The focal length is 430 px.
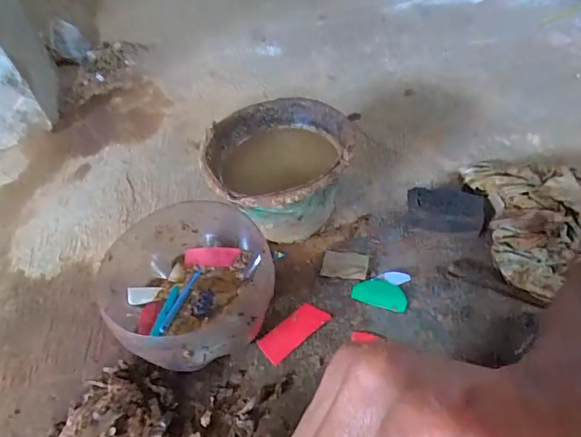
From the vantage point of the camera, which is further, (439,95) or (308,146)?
(439,95)

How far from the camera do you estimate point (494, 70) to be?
42.69 inches

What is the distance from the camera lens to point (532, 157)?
2.727 ft

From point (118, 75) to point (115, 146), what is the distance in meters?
0.366

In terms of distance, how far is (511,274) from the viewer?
2.180ft

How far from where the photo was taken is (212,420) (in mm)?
578

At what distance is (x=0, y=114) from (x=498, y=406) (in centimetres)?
125.0

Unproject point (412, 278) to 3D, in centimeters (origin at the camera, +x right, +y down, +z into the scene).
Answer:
(19.5, 9.5, 69.0)

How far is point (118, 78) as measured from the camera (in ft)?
4.232

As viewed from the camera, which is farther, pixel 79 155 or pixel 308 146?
pixel 79 155

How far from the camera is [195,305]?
68.8 centimetres

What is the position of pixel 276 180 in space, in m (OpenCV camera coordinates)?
(-0.026, -0.072, 0.823)

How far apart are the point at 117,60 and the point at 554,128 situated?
3.918ft

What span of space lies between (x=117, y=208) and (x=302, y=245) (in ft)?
1.360

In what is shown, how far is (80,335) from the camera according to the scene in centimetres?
70.3

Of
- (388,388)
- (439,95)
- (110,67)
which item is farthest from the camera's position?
(110,67)

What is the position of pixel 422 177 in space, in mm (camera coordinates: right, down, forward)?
(265, -82, 868)

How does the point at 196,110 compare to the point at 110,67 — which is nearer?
the point at 196,110

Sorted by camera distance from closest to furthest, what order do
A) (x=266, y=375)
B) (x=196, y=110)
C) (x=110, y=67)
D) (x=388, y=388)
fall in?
(x=388, y=388), (x=266, y=375), (x=196, y=110), (x=110, y=67)

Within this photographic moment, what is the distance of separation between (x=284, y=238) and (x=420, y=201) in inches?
9.45

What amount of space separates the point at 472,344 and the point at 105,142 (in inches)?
37.90

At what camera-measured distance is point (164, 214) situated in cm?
70.4

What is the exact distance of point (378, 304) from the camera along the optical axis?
0.674m
